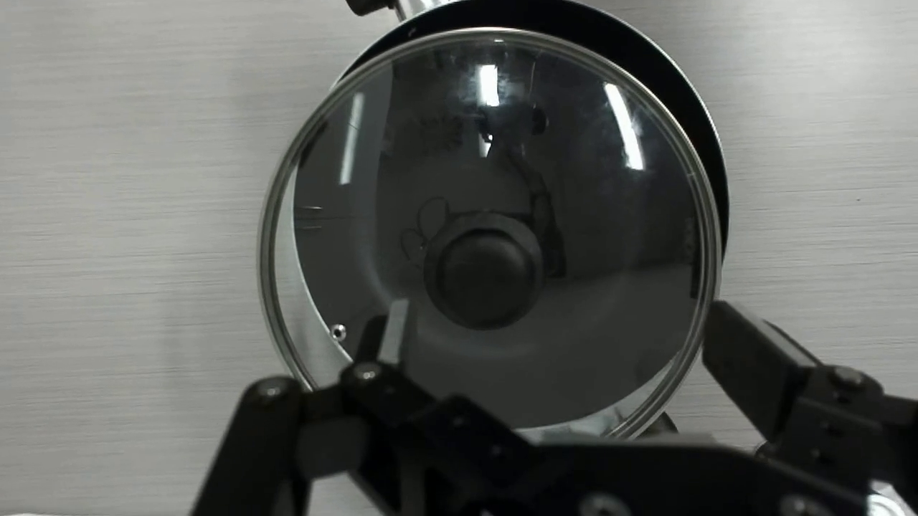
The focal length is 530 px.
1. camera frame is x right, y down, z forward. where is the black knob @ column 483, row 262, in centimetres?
(1.0, 0.1, 23.9)
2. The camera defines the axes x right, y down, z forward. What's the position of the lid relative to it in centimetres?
(2.4, 0.0, 23.8)
